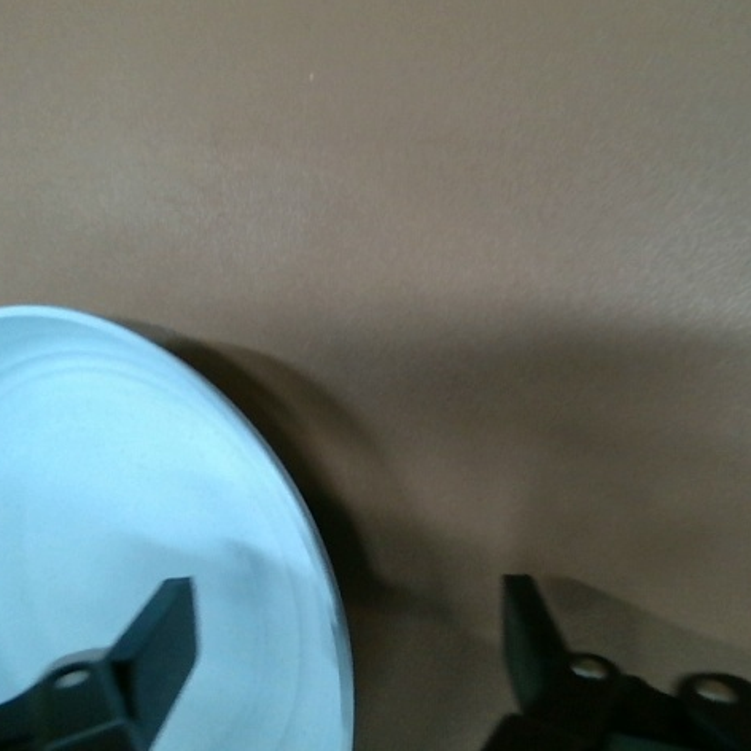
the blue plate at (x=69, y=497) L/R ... left
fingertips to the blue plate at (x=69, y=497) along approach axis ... 5 centimetres
